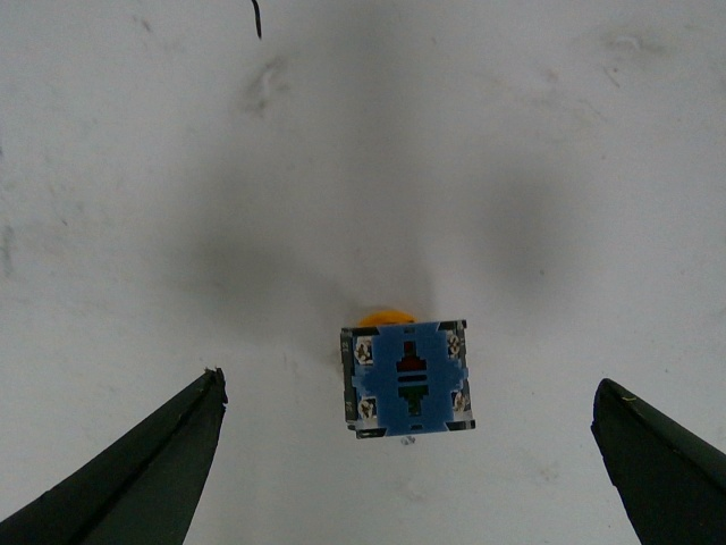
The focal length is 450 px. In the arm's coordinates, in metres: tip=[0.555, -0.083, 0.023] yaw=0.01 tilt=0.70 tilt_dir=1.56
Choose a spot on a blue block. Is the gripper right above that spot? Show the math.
Blue block: at (407, 378)
Going straight down, the gripper lands at: (392, 372)
Offset right in the picture ≈ 0.004 m
Offset up in the picture ≈ -0.001 m
Picture right, in the arm's axes = (cos(yaw), sin(yaw)) = (cos(0.01), sin(0.01)) = (1.000, 0.010)
Picture up, in the arm's axes = (-sin(yaw), cos(yaw)) = (-0.010, 1.000)
Move = offset right * picture right + offset up * picture up = 0.004 * (1.000, 0.010) + (-0.001) * (-0.010, 1.000) = (0.004, -0.001) m
Goal = tip + move = (0.555, -0.083) + (0.004, -0.001) = (0.559, -0.084) m
Distance to move = sqrt(0.004^2 + (-0.001)^2) = 0.004 m
Lined up (within 0.02 m)? 0.004 < 0.02, so yes
